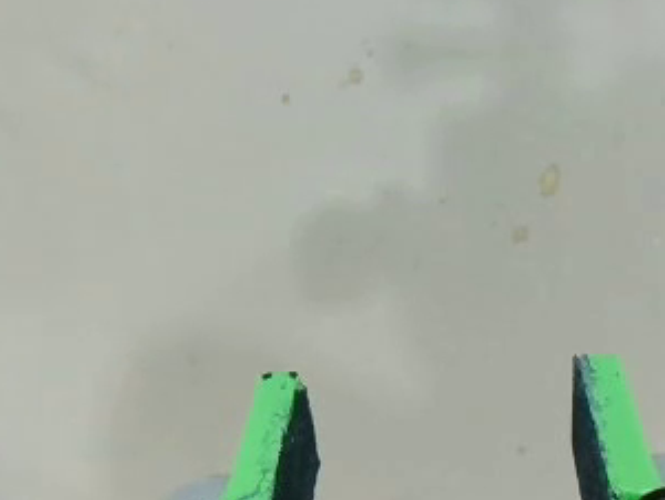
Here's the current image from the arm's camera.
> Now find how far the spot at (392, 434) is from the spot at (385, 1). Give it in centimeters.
16.8 cm.
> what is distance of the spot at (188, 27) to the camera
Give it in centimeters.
28.0 cm.
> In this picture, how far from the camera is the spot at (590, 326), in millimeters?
293 mm.
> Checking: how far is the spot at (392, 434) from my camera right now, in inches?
12.5 in.
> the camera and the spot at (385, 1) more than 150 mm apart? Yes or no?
Yes.
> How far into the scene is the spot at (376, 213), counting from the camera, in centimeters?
29.1 cm.
